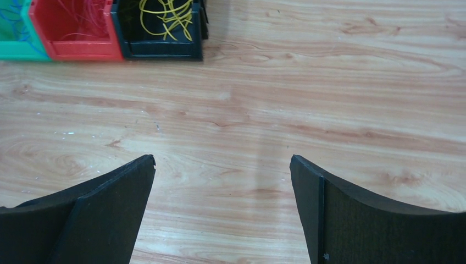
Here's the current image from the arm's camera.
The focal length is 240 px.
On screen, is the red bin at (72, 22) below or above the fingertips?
above
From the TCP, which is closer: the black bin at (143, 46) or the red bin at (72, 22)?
black bin
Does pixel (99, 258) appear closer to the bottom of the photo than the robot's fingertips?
yes
